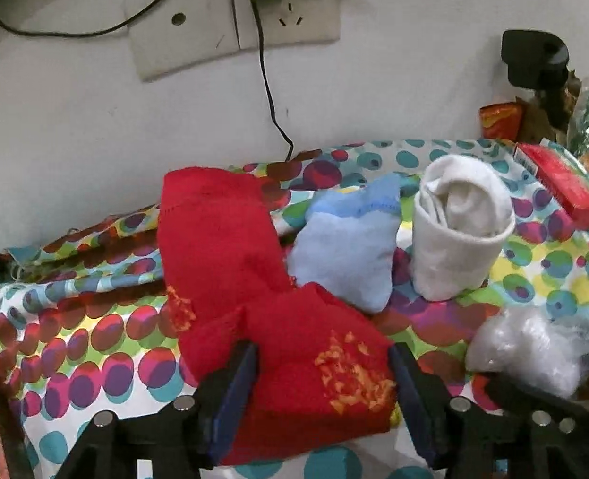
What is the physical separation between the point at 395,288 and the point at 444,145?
0.208 metres

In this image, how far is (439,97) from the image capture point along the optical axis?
25.9cm

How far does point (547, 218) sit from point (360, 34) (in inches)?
8.64

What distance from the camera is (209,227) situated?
0.128m

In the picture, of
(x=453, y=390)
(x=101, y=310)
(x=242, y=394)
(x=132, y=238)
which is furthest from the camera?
(x=132, y=238)

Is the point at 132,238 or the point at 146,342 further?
the point at 132,238

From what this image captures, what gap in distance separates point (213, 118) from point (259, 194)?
11.9 centimetres

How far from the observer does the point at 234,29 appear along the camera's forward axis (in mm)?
181

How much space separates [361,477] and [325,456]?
18 millimetres

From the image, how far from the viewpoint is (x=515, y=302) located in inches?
5.22

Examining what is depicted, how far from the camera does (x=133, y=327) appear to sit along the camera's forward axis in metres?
0.157

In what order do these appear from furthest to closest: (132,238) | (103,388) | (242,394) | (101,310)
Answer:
(132,238) > (101,310) > (103,388) > (242,394)

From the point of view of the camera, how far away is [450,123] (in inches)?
11.12

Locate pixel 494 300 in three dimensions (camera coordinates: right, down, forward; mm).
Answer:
(116, 33, 137)

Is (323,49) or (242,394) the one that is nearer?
(242,394)

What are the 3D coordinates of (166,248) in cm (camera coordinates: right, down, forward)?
(-5.8, 0.3, 12.4)

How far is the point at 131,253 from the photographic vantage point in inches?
8.22

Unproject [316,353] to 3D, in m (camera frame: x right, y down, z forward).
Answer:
(0.007, 0.040, 0.097)

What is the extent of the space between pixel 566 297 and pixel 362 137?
23.1cm

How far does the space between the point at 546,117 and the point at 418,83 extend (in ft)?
0.601

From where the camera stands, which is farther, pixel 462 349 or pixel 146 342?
pixel 146 342

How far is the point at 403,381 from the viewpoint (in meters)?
0.087

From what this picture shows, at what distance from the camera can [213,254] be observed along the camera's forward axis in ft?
0.399
